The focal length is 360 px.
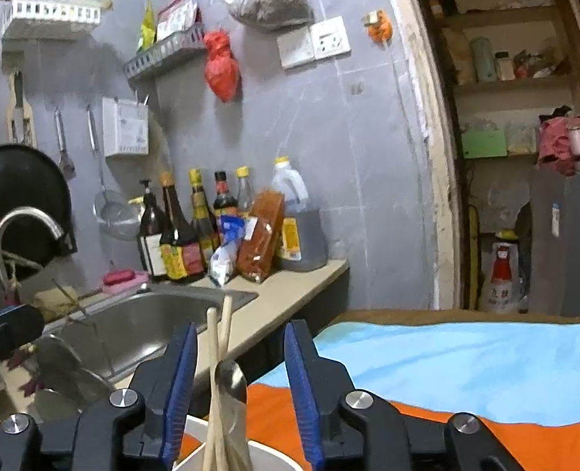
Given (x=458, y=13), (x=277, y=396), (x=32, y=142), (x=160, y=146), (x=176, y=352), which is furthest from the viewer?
(x=458, y=13)

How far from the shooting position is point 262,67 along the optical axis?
0.823 metres

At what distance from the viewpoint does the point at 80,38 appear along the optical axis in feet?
2.468

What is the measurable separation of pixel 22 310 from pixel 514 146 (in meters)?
2.029

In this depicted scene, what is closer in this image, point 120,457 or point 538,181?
point 120,457

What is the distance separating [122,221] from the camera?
35.00 inches

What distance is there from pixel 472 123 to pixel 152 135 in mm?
1636

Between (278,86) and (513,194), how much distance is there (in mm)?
1491

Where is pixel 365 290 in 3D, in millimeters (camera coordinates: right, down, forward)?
(180, 129, 842)

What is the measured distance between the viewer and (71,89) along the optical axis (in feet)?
2.524

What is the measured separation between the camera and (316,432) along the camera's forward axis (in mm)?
73

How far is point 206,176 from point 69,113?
0.421 m

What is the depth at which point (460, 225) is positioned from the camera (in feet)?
2.514

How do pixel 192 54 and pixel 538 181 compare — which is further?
pixel 538 181

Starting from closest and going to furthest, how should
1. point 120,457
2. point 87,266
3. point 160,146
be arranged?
point 120,457
point 87,266
point 160,146

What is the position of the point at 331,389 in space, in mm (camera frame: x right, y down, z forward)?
(11, 39, 86)

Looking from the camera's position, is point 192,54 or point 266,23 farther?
point 192,54

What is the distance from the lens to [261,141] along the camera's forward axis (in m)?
0.882

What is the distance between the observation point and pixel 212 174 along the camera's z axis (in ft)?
3.221

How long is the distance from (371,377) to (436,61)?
67.1 centimetres

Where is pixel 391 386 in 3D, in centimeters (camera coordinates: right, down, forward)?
(10.8, 15.3, 34.1)

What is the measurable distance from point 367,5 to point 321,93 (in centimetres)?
23.5

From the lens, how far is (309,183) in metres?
0.845
